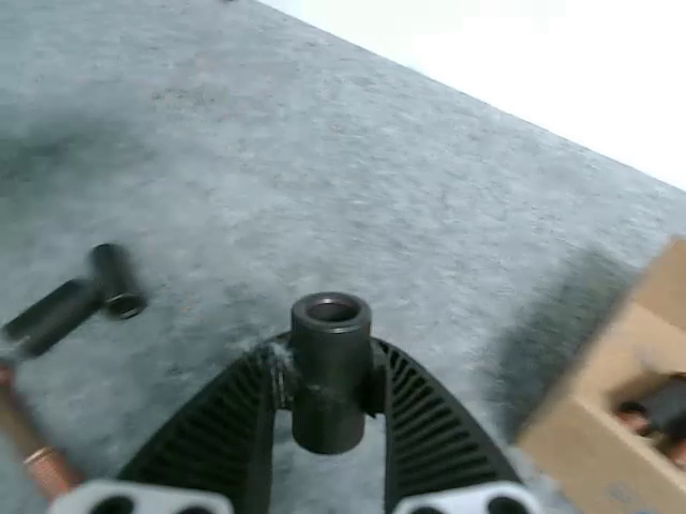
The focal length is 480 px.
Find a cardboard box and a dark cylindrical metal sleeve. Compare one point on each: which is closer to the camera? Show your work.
Cardboard box: pixel (611, 470), depth: about 17.5 cm
Dark cylindrical metal sleeve: pixel (329, 343), depth: about 9.7 cm
Compare the depths: 9.7 < 17.5
Closer to the camera: dark cylindrical metal sleeve
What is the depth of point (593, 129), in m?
0.409
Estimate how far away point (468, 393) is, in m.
0.225
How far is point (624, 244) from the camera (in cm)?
33.2
